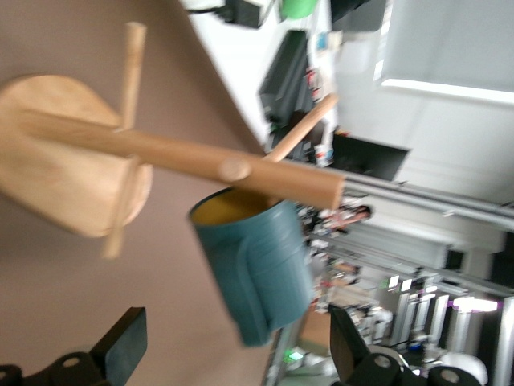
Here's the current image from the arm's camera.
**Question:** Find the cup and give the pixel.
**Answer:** (257, 269)

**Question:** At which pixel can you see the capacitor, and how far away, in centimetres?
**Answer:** I don't see a capacitor.

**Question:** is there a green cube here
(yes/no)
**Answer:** No.

